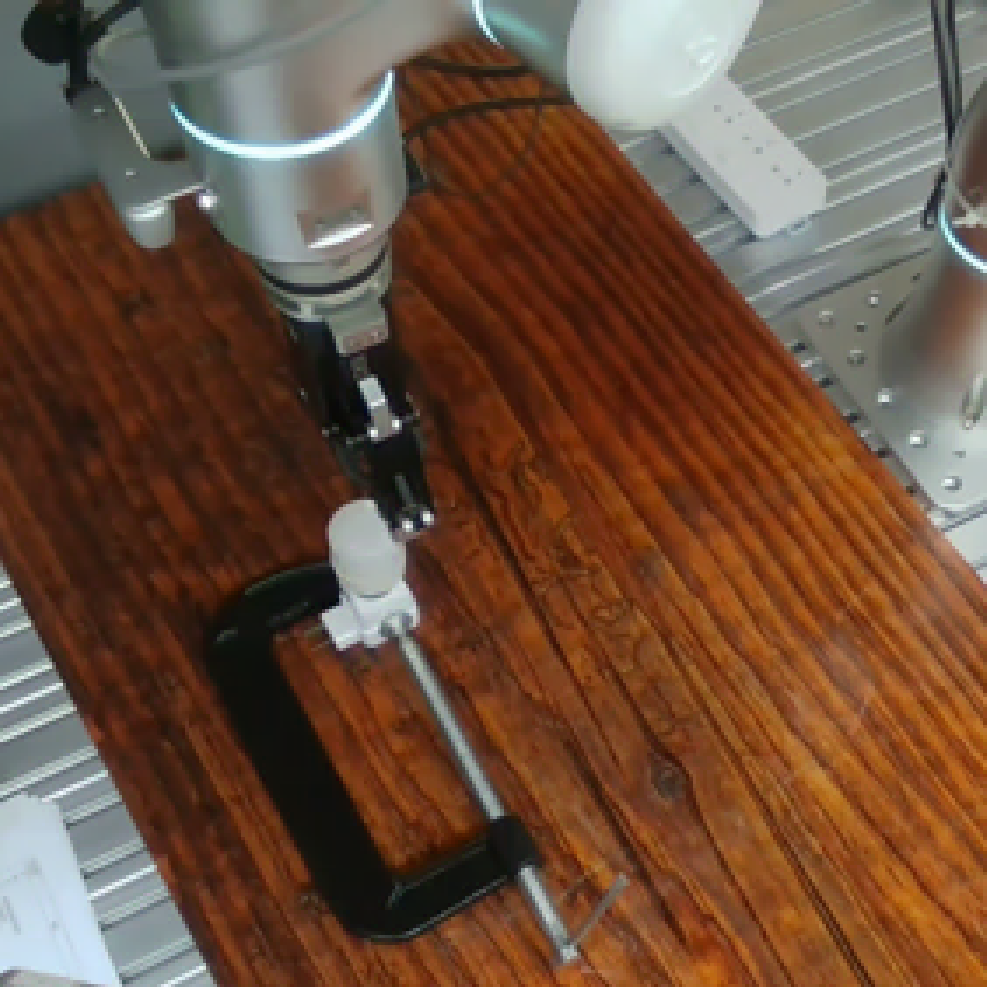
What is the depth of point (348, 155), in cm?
72.8
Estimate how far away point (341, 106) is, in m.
0.701
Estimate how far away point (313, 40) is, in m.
0.664
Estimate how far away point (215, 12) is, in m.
0.642
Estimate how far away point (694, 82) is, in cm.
68.2
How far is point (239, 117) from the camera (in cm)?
69.0
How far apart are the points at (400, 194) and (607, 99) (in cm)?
15.7
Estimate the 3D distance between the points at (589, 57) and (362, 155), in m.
0.136
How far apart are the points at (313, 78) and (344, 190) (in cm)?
6.7
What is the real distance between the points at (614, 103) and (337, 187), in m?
0.147
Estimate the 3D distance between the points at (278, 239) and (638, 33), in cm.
21.2
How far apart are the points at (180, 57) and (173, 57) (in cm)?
0.6
